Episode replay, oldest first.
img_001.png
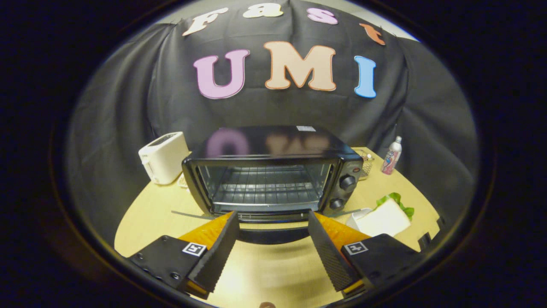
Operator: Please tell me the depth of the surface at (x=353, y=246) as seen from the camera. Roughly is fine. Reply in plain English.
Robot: As far as I can tell, the surface at (x=353, y=246) is 6 cm from the camera.
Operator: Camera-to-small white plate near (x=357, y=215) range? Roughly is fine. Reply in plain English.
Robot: The depth of the small white plate near (x=357, y=215) is 26 cm.
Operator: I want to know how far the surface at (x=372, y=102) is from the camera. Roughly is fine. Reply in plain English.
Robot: The z-distance from the camera to the surface at (x=372, y=102) is 61 cm.
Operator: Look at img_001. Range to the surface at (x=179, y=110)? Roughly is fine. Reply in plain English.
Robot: The picture puts the surface at (x=179, y=110) at a depth of 52 cm.
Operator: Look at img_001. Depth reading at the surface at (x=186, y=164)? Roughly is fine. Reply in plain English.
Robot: Looking through the camera, the surface at (x=186, y=164) is about 20 cm away.
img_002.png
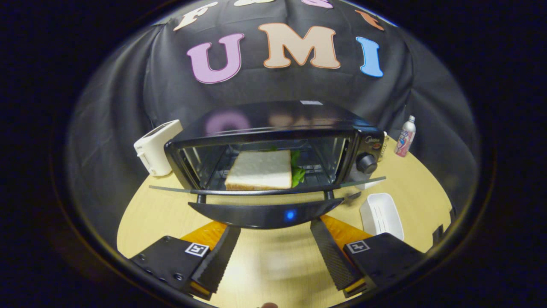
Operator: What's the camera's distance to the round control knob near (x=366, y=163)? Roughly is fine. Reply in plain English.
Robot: Looking through the camera, the round control knob near (x=366, y=163) is about 17 cm away.
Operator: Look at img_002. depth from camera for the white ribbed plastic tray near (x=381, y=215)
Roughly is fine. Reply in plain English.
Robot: The white ribbed plastic tray near (x=381, y=215) sits 21 cm from the camera.
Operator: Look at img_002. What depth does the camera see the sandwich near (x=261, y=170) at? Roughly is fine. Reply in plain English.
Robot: The range from the camera to the sandwich near (x=261, y=170) is 22 cm.
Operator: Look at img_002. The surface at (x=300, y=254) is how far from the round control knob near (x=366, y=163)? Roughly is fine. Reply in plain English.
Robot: The round control knob near (x=366, y=163) and the surface at (x=300, y=254) are 20 cm apart.
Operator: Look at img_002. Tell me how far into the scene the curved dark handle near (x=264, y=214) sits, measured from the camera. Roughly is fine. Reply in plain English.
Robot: Along the camera's viewing axis, the curved dark handle near (x=264, y=214) is 9 cm out.
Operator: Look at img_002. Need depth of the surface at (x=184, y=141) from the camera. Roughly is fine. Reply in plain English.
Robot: The surface at (x=184, y=141) appears at a camera distance of 16 cm.
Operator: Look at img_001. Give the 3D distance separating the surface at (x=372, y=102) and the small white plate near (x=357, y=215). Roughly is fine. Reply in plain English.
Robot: Straight-line distance, the surface at (x=372, y=102) to the small white plate near (x=357, y=215): 74 cm.
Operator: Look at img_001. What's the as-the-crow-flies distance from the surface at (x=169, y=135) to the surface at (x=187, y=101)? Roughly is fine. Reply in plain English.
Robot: The surface at (x=187, y=101) lies at a distance from the surface at (x=169, y=135) of about 21 cm.
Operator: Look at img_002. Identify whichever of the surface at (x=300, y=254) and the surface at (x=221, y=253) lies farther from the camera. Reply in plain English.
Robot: When the surface at (x=300, y=254) and the surface at (x=221, y=253) are compared by camera distance, the farther is the surface at (x=300, y=254).
